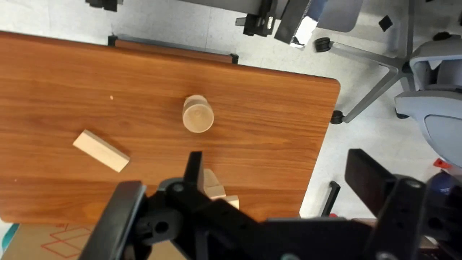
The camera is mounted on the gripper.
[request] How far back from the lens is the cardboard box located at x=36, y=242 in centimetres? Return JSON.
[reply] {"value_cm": 48.0}
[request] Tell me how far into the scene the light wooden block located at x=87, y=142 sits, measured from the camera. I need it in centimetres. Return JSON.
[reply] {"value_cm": 43.9}
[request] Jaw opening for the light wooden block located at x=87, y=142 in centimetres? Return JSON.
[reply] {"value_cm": 3.4}
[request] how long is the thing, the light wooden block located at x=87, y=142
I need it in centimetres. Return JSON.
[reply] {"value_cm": 8.8}
